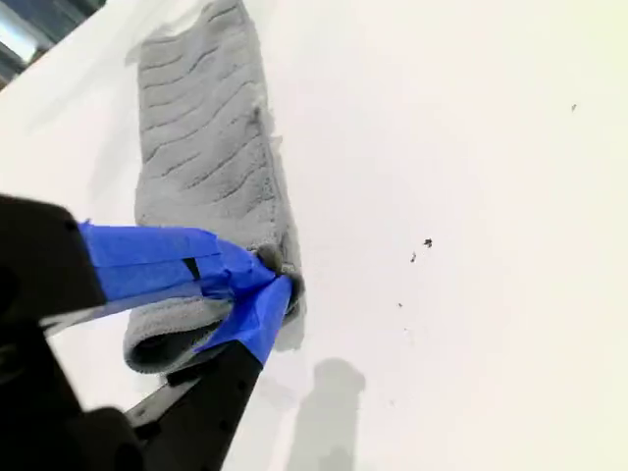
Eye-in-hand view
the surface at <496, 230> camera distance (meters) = 0.166
